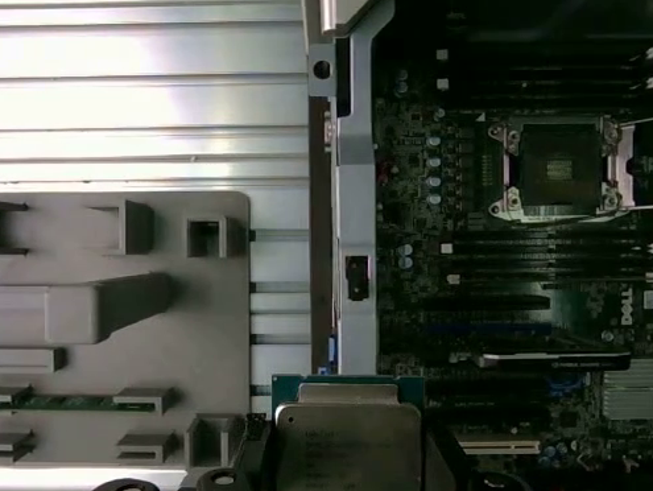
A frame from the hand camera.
Give an estimate of the distance between the point at (x=300, y=397) and the cpu located at (x=346, y=467). (in mm) Roughly 24 mm.
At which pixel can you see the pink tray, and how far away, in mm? Not in frame.
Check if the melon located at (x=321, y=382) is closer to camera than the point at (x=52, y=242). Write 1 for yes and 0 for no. No melon in view.
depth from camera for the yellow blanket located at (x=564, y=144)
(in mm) Yellow blanket not found.
At which pixel can you see the grey fixture tray, and how far away, in mm? (x=110, y=330), 269 mm
